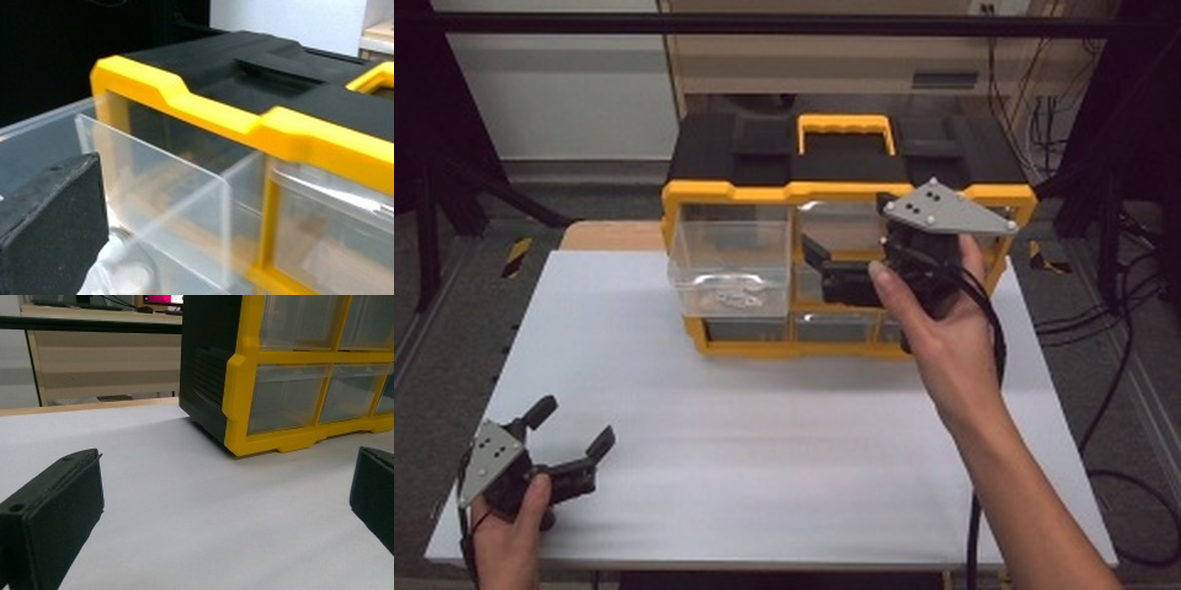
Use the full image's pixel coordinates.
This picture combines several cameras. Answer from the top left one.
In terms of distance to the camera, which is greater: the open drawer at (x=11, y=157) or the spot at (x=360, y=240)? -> open drawer at (x=11, y=157)
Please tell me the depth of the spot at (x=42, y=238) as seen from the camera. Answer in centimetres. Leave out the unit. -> 7.3
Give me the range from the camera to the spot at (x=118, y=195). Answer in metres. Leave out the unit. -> 0.239
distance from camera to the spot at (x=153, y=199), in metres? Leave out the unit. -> 0.216
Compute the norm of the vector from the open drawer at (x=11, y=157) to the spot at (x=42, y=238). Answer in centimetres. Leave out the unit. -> 15.2
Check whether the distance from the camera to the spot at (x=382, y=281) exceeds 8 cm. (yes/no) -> Yes.
